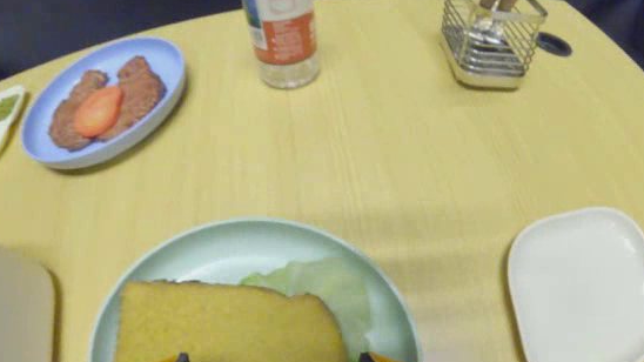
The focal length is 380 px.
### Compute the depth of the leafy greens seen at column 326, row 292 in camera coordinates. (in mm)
220 mm

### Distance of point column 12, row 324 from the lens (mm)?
170 mm

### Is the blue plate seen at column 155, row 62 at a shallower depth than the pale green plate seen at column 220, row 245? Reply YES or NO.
NO

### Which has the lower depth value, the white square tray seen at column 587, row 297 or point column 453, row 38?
the white square tray seen at column 587, row 297

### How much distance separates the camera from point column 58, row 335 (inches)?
8.7 in

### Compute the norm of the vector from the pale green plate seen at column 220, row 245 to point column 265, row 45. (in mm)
208 mm

